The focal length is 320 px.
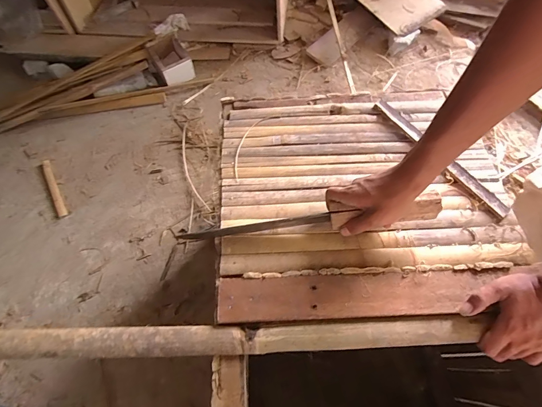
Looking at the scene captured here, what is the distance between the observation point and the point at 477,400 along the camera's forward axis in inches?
24.05

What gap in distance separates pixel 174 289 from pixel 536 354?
800mm

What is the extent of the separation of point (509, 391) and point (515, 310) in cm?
21.8

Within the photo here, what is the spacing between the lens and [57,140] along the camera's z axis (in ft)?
3.93

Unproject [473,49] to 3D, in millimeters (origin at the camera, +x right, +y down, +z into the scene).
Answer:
(852, -647, 1343)

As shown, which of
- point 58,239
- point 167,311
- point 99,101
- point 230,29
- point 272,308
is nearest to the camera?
point 272,308

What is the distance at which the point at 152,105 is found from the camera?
1.26 m

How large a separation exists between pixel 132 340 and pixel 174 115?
38.75 inches

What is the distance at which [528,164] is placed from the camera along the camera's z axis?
3.486ft

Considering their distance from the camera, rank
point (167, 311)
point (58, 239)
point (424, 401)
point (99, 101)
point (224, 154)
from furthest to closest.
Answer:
1. point (99, 101)
2. point (58, 239)
3. point (167, 311)
4. point (424, 401)
5. point (224, 154)

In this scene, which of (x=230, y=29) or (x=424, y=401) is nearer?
(x=424, y=401)

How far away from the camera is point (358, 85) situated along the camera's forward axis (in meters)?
1.27

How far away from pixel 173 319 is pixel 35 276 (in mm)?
447

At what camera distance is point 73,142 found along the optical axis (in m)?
1.19

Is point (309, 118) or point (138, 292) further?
point (138, 292)

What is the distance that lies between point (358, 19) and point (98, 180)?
1267 mm

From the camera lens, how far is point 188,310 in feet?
2.91

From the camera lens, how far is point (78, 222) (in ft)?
3.38

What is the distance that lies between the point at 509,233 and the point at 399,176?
0.23 m

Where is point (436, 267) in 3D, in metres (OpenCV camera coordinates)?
(0.240, 0.092, 0.461)

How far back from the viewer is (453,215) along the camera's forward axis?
0.51m

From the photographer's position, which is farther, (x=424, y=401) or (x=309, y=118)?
(x=424, y=401)

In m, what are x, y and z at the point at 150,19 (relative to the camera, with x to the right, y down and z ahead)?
(-0.550, -0.840, 1.456)
